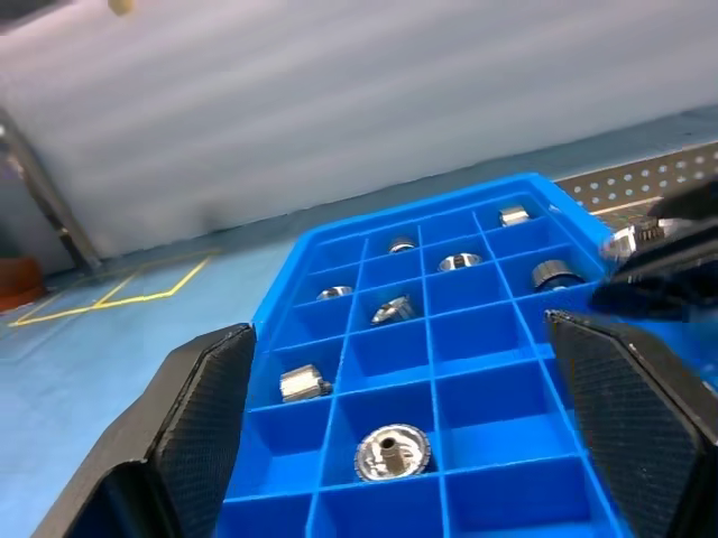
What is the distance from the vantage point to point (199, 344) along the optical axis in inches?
3.25

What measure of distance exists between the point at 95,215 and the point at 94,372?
48.8 cm

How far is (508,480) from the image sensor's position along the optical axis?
153mm

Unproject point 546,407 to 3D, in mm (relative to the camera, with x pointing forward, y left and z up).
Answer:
(197, -84, -62)

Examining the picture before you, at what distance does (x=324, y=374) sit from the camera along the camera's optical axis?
10.49 inches

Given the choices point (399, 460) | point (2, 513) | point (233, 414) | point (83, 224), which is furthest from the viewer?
point (83, 224)

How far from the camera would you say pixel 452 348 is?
0.256m

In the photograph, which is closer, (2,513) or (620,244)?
(620,244)

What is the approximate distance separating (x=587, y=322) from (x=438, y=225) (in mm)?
303

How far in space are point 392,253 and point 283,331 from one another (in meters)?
0.106

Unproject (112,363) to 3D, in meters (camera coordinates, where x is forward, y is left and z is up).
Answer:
(0.433, 0.245, -0.093)

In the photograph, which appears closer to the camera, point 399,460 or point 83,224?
point 399,460

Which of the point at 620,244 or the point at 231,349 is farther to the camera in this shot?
the point at 620,244

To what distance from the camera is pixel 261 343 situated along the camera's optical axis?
0.845 ft

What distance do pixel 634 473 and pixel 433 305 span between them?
23.1 centimetres

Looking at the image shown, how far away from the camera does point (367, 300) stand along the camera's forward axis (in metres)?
0.306

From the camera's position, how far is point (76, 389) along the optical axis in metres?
0.405

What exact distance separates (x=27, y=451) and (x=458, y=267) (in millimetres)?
356

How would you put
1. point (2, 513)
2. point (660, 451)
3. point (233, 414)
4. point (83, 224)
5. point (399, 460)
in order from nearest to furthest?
point (660, 451)
point (233, 414)
point (399, 460)
point (2, 513)
point (83, 224)

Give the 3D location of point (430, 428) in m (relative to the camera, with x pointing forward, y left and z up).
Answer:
(0.210, -0.034, -0.076)

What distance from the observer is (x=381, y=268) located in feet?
1.128

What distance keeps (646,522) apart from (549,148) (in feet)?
2.080

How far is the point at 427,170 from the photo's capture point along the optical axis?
662 mm
